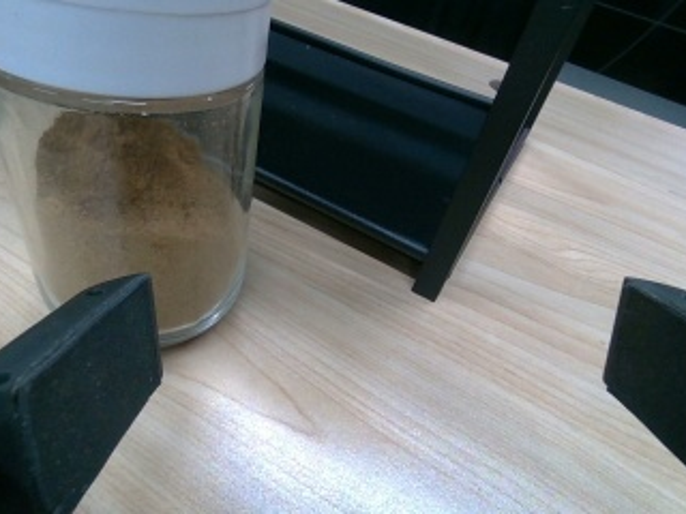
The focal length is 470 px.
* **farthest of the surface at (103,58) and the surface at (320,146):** the surface at (320,146)
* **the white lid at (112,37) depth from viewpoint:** 2.0 inches
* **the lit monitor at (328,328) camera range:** no lit monitor in view
